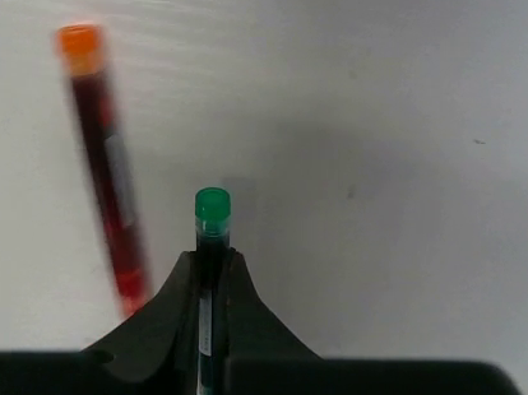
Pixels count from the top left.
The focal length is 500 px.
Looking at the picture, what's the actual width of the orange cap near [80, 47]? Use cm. about 1.1cm
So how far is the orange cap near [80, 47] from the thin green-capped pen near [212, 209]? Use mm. about 54mm
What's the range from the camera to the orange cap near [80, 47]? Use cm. about 12.9cm
